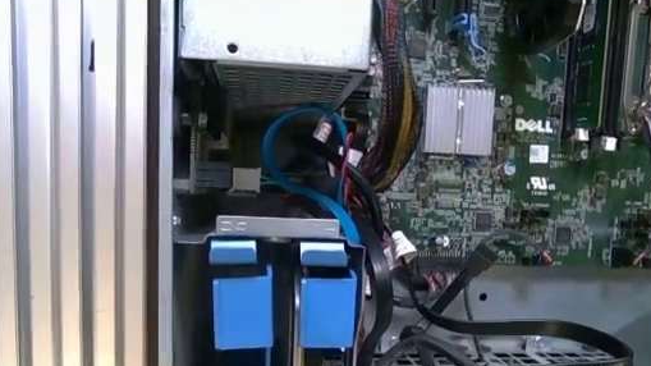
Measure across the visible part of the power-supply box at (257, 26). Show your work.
Physical span: about 6.1 cm
Endpoints: (182, 26), (370, 26)
Span in the image = 370 - 182 = 188 px
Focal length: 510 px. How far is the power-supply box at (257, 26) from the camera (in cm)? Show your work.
Distance = focal length * physical span / span in the image = 510 * 6.1 / 188 = 16.5 cm
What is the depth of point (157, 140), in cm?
15.9
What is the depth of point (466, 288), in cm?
34.4
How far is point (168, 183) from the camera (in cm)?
16.0
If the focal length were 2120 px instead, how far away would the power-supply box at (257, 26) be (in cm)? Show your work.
Distance = focal length * physical span / span in the image = 2120 * 6.1 / 188 = 68.8 cm
